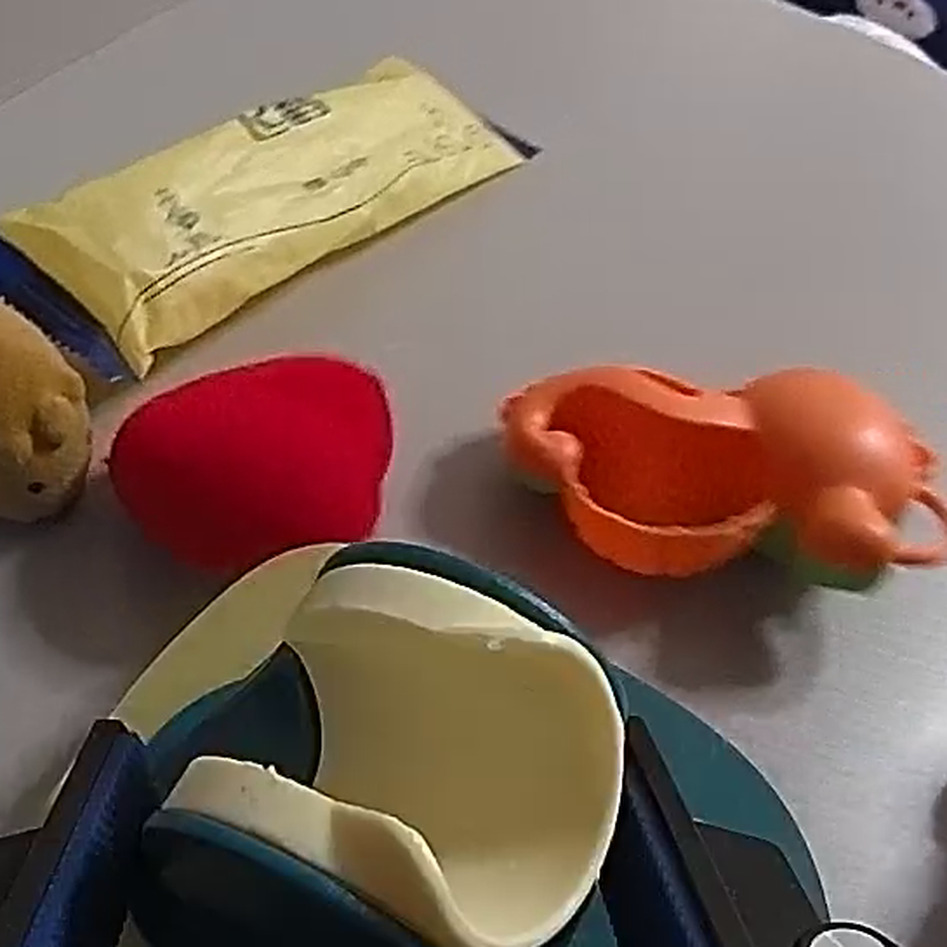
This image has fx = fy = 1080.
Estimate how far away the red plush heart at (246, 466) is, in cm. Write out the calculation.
True span: about 4.5 cm
Edges: (121, 503), (392, 425)
Span in the image = sqrt((392 - 121)^2 + (503 - 425)^2) = 282 px
Depth = focal length * true span / span in the image = 1080 * 4.5 / 282 = 17.2 cm
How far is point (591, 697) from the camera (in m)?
0.09
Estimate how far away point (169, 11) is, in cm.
31.9
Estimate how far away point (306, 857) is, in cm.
8.5
